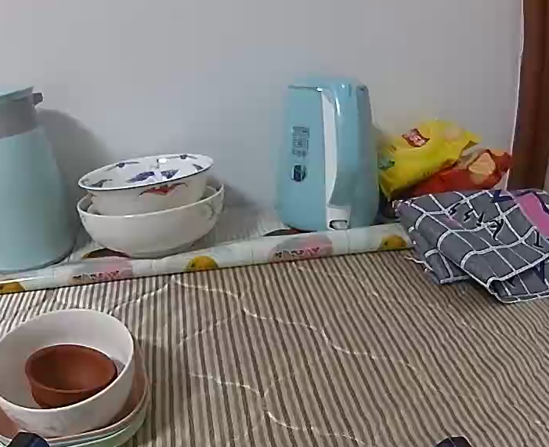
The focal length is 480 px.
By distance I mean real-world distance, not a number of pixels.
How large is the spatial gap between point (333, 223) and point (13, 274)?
41.4 cm

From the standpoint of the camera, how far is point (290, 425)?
0.364m

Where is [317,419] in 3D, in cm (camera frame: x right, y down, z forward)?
(3.7, 15.9, 36.9)

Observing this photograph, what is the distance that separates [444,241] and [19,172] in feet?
1.704

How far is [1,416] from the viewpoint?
30.4 cm

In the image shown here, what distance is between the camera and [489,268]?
1.641 ft

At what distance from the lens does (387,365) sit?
0.428 metres

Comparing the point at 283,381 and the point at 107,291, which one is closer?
the point at 283,381

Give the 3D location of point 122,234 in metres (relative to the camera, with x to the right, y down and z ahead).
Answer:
(-0.177, 0.009, 0.546)

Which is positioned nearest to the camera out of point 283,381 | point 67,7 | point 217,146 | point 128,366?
point 128,366

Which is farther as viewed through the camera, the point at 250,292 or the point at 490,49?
the point at 490,49

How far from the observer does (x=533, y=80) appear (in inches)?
29.87

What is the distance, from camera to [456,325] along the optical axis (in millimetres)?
482

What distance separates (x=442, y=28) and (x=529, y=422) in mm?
617

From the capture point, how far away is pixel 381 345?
0.452 metres

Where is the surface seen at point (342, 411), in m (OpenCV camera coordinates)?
(0.059, 0.155, 0.378)

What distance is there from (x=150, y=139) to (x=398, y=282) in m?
0.403

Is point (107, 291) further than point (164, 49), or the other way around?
point (164, 49)

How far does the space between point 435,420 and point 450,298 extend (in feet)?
0.634

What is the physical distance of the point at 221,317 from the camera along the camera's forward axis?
0.496 m

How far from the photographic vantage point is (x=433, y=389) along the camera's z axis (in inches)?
15.73

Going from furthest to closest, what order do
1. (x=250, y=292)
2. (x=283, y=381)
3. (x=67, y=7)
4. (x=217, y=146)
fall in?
(x=217, y=146), (x=67, y=7), (x=250, y=292), (x=283, y=381)

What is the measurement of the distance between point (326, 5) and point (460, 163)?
0.304 m
